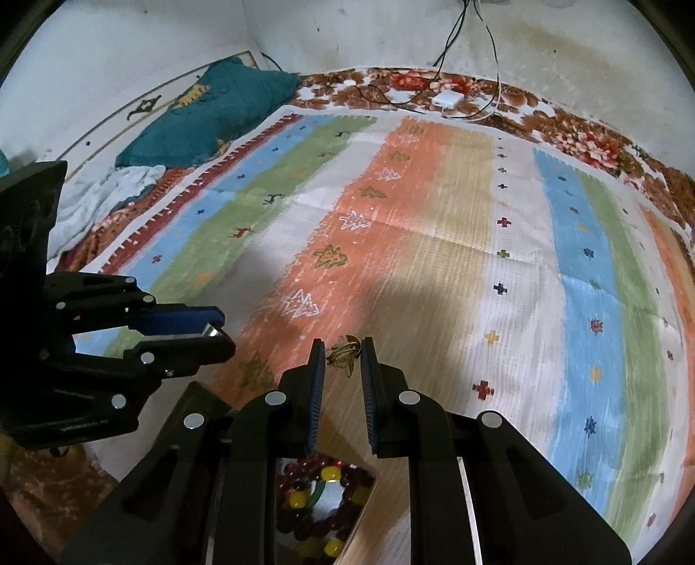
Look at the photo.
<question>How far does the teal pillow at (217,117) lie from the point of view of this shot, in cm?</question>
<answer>Around 55 cm.</answer>
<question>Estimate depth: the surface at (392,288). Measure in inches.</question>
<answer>Around 11 in.</answer>
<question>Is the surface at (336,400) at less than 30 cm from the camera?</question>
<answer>Yep.</answer>
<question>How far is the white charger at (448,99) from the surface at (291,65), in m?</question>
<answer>Around 0.72 m.</answer>
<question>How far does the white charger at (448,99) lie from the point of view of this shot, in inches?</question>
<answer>Around 24 in.</answer>
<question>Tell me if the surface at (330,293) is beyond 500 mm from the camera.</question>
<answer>Nope.</answer>
